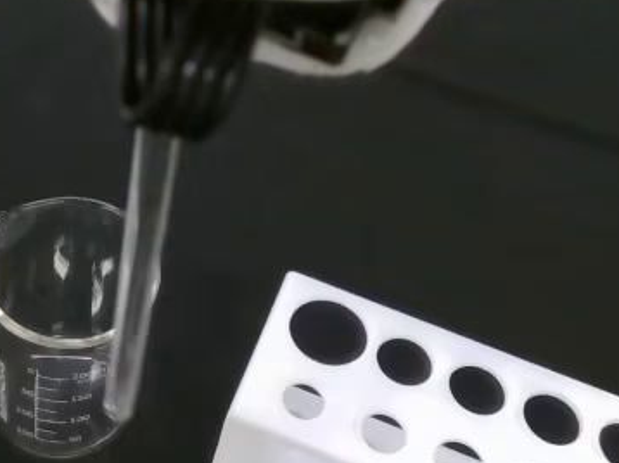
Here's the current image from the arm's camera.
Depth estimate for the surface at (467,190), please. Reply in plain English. The distance between the lens and the surface at (467,190) is 585 mm.
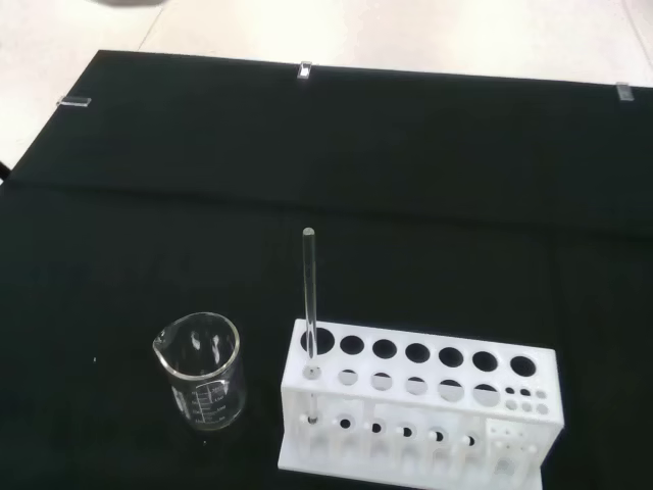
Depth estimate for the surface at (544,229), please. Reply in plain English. The distance between the lens and the surface at (544,229) is 766 mm.
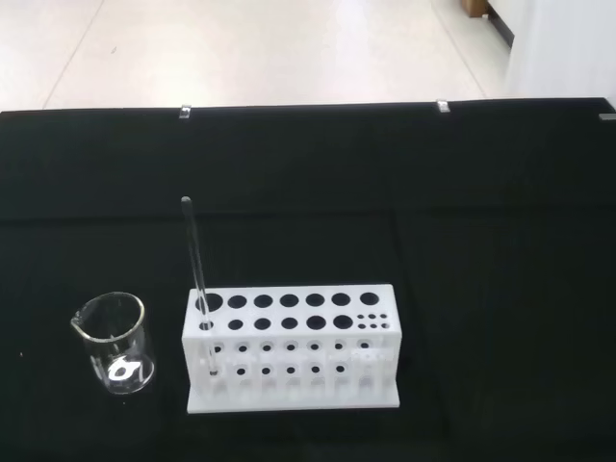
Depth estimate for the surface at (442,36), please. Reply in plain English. The distance between the lens and the surface at (442,36) is 3408 mm.
